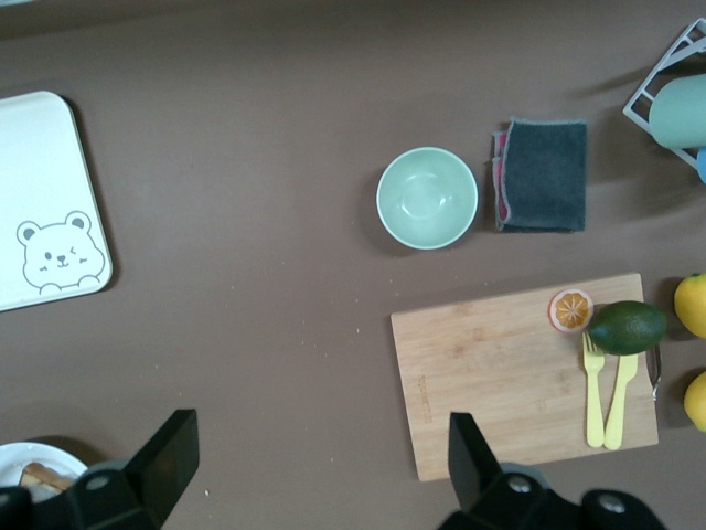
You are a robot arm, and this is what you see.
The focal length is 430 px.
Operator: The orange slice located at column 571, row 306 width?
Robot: Approximately 5.6 cm.
